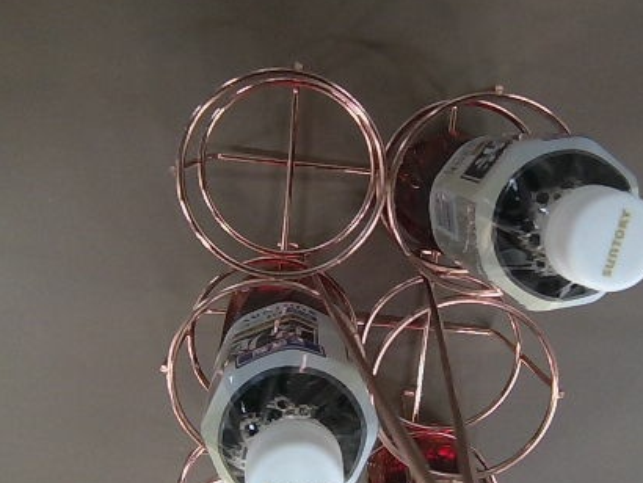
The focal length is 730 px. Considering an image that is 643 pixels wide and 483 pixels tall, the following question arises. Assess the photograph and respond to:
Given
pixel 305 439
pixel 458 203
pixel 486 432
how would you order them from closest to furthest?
pixel 305 439
pixel 458 203
pixel 486 432

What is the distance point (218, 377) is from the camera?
0.271m

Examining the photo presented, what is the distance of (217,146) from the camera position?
1.378 feet

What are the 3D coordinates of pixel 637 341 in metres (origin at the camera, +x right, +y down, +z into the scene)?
(0.190, 0.060, 0.425)

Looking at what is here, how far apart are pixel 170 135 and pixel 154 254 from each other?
0.069 m

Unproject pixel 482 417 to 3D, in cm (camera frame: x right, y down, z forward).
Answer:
(9.8, 10.8, 43.4)

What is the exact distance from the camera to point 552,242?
214 mm

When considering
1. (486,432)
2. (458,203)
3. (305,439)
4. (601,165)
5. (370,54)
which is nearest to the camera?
(305,439)

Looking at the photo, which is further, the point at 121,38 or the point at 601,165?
the point at 121,38

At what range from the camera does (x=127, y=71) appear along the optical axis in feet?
1.365

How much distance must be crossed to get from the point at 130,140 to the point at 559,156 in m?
0.259

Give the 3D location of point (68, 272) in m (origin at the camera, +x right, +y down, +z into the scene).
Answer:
(-0.146, 0.018, 0.435)

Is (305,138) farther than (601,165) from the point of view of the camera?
Yes

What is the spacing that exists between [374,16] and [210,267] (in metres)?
0.168

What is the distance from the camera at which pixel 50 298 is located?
17.25 inches

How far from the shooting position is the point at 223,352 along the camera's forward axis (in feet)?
0.975

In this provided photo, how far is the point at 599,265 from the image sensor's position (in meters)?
0.207

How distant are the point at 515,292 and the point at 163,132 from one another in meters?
0.245

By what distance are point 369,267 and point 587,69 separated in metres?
0.165

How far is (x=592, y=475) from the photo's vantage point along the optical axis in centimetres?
44.0

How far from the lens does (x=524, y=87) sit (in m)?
0.406

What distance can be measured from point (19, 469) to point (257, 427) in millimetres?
289

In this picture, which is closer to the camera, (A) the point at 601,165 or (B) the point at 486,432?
(A) the point at 601,165
